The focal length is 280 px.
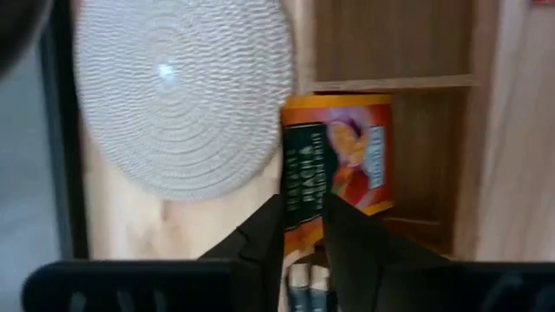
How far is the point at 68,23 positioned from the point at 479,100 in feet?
0.997

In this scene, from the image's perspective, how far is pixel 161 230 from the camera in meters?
0.247

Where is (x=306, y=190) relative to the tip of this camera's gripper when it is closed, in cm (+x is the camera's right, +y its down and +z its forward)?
(0.2, -0.5, 1.1)

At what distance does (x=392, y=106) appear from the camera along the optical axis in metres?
0.157

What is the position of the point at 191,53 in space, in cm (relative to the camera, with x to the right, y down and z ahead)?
(-6.2, -7.4, 19.6)

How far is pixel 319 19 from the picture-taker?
135 mm

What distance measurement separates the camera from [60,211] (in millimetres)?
268

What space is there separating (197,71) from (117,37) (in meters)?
0.079

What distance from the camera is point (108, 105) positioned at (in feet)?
0.764

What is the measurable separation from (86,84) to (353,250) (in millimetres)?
263

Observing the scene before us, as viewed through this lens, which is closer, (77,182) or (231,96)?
(231,96)

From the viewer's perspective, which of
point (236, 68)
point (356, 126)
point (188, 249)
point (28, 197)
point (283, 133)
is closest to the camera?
point (283, 133)

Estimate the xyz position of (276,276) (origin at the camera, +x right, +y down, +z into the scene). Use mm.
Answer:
(-1, 30, 72)

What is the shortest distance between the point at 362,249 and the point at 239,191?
153mm

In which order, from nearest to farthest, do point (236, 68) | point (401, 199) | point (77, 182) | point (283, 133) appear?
point (283, 133) < point (401, 199) < point (236, 68) < point (77, 182)

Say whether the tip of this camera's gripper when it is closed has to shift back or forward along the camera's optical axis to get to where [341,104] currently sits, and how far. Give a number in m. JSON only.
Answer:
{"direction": "forward", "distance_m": 0.019}

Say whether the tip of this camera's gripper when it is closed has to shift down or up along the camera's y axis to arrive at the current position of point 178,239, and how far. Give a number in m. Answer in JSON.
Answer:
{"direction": "down", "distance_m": 0.051}

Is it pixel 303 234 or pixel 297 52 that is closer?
pixel 303 234

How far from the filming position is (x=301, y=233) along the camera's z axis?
0.122m

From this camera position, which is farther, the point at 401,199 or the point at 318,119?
the point at 401,199

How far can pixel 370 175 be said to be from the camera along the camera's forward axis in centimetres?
14.5

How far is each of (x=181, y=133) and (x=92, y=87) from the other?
9.8 cm

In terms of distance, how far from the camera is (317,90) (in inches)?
5.06

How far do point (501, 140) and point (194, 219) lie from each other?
213mm

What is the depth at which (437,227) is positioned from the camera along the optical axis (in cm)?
15.3

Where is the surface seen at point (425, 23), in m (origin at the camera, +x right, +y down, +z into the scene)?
(0.076, -0.070, 0.145)

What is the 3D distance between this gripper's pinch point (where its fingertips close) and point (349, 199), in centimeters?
3.7
